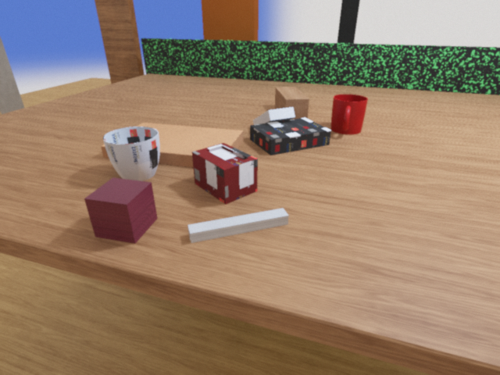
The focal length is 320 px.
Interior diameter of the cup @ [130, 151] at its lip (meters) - 0.079 meters
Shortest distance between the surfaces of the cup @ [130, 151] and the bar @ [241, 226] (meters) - 0.158 meters
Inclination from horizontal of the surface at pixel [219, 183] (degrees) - 90°
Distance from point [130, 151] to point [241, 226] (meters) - 0.209 meters
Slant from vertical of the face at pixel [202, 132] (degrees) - 90°
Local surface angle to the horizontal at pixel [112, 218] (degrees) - 90°
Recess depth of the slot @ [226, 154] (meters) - 0.005 meters
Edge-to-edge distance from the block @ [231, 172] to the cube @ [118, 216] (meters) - 0.088 meters
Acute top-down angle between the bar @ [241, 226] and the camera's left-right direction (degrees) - 18°
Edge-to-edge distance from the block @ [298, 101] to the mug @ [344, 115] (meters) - 0.062 meters
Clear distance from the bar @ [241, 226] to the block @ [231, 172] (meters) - 0.052 meters
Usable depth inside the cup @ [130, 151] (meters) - 0.063 meters
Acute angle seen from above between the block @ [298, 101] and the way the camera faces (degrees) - 6°
